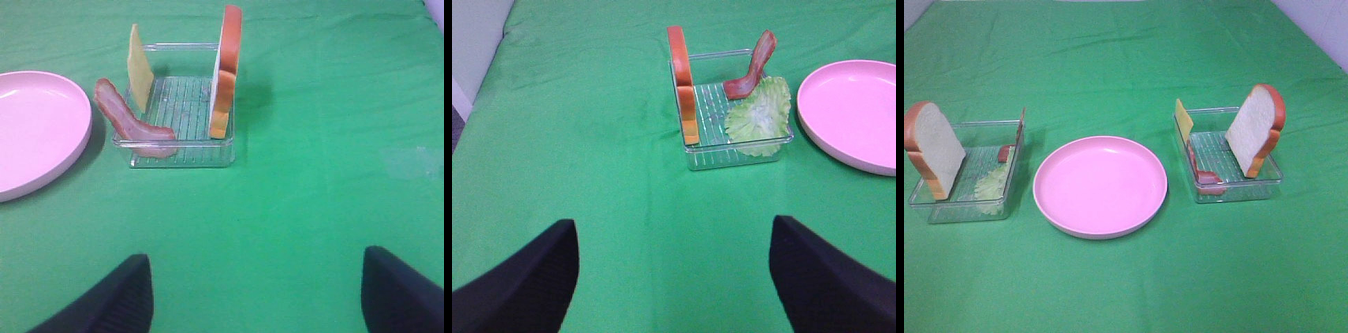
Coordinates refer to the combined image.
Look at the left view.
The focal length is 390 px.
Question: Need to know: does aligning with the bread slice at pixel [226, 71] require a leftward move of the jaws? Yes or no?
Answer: yes

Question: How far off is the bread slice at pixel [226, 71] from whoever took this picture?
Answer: 422 mm

